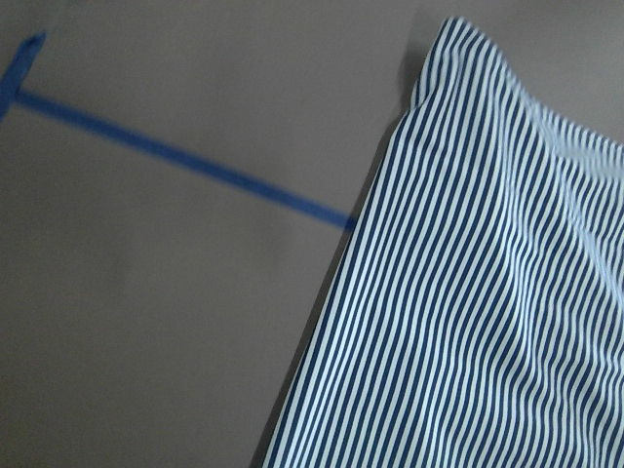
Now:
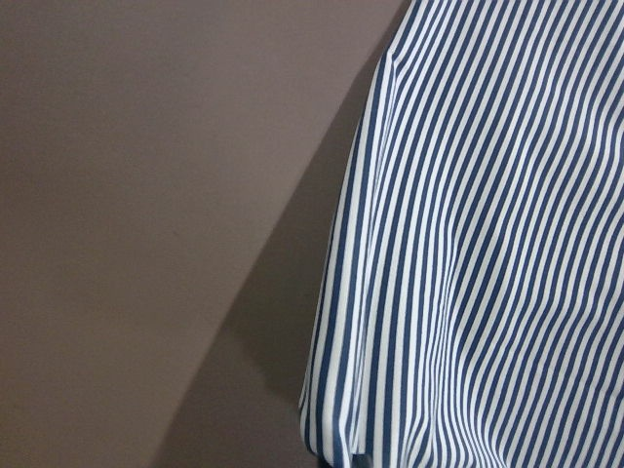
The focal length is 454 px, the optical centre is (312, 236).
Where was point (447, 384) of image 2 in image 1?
out of view
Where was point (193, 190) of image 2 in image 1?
out of view
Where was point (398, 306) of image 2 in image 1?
out of view
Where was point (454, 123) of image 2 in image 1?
[369, 428]
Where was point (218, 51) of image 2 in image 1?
[137, 408]
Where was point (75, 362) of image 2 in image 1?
out of view
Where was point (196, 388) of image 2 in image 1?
out of view
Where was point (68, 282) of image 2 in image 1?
out of view
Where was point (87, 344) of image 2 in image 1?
out of view
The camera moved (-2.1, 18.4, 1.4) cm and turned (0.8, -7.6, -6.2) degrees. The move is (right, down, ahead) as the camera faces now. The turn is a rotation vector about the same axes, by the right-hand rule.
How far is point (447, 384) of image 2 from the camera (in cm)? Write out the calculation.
Match in image 1: out of view, so can't triangulate
Depth ≈ 22.4 cm
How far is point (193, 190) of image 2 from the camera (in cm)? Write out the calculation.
Match in image 1: out of view, so can't triangulate
Depth ≈ 23.0 cm
